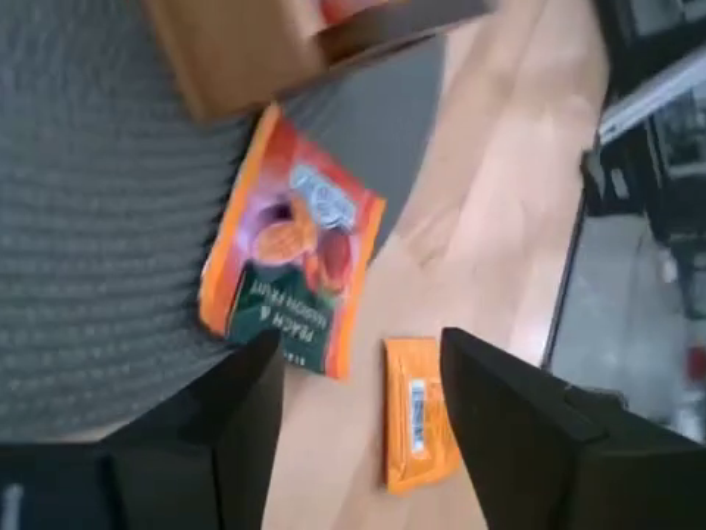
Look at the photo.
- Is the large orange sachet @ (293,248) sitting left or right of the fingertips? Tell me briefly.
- From what I can see, left.
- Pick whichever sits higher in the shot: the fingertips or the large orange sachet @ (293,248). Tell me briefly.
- The large orange sachet @ (293,248) is higher in the shot.
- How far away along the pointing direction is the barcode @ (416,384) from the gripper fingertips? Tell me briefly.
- 8.9 cm forward.
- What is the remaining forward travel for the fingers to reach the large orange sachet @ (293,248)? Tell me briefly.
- About 5.6 cm.
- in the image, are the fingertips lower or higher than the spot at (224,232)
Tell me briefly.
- In the image, the fingertips appear lower than the spot at (224,232).
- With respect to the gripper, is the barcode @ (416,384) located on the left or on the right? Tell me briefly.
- From what I can see, right.
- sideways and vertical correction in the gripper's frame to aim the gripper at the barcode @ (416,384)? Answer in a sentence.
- You'd move 3.3 cm right and 6.8 cm down.
